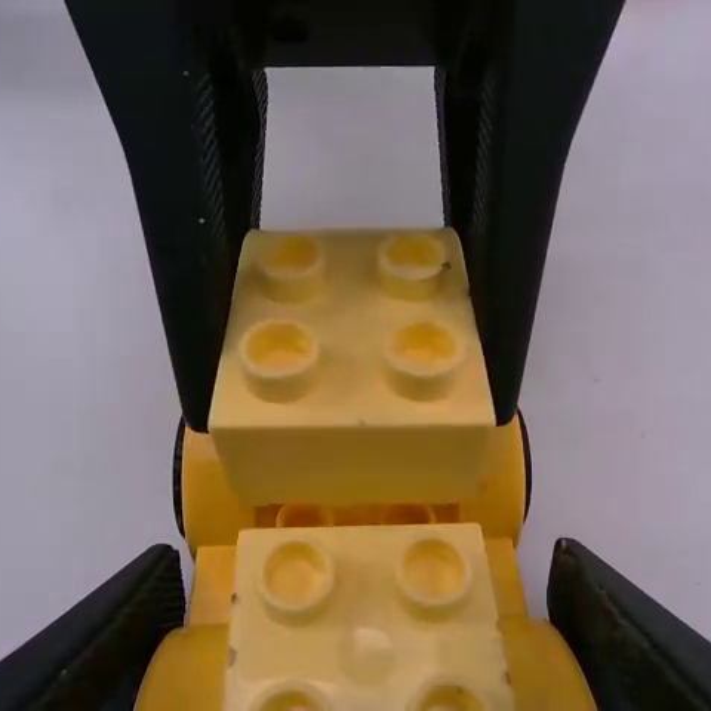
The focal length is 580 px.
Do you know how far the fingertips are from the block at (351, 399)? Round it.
about 0.04 meters
